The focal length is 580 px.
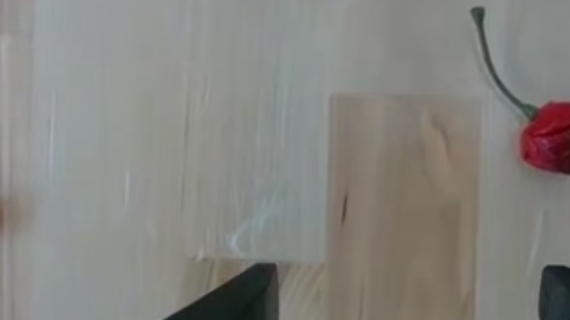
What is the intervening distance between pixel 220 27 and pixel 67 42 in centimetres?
4.6

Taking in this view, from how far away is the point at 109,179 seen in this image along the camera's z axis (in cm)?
17.7

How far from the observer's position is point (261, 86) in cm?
17.1

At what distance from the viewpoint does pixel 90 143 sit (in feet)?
0.585

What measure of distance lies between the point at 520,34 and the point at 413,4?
32mm

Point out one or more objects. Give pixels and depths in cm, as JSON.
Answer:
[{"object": "small red cherry", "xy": [565, 138], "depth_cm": 14.4}]

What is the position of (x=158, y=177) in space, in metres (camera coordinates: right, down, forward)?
(-0.036, 0.005, 0.175)

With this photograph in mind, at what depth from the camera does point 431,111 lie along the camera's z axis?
164 millimetres

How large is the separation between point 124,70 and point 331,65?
61 millimetres

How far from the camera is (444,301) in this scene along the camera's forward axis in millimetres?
162

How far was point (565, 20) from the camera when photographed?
15.9 cm

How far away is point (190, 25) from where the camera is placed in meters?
0.175

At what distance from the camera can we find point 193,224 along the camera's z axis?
0.173m

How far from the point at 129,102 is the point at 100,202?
0.031m

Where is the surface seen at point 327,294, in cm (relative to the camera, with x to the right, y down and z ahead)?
(1.3, 3.9, 16.7)
